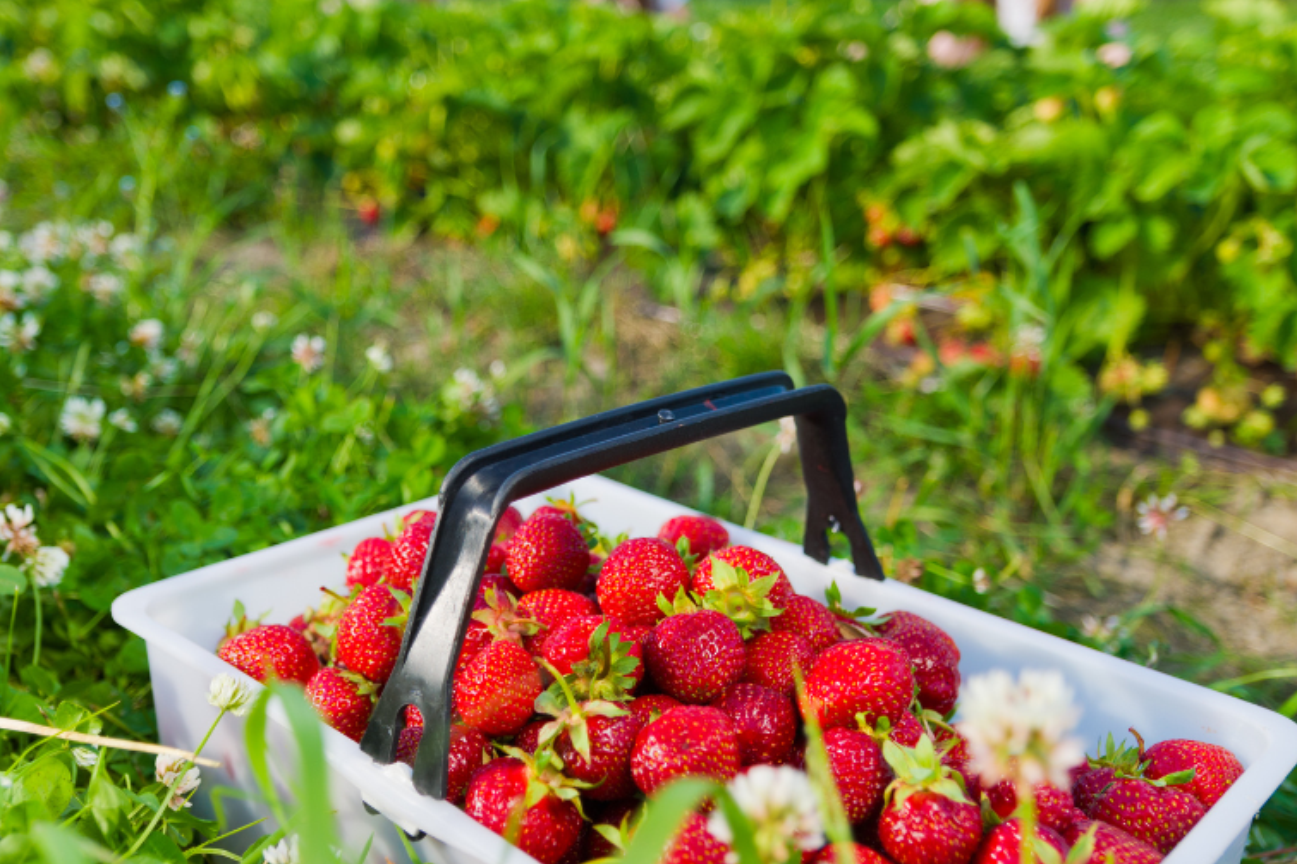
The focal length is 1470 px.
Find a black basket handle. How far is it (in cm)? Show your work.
Pixel: (562, 466)
Edge pixels: (361, 739), (835, 389)
Size in pixels = sqrt((835 - 361)**2 + (739 - 389)**2) = 589 px
Real size ~ 18.8 cm
Depth = focal length * real size / size in pixels = 1470 * 18.8 / 589 = 46.9 cm
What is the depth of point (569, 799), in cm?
44.9
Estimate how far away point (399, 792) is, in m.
0.458
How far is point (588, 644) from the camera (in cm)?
49.4
